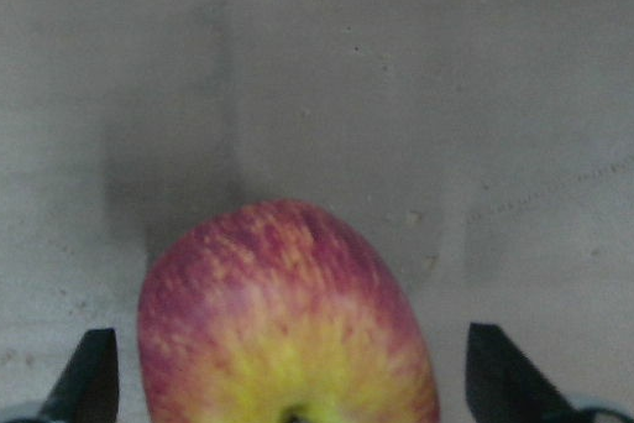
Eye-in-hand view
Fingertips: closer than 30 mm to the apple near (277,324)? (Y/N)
N
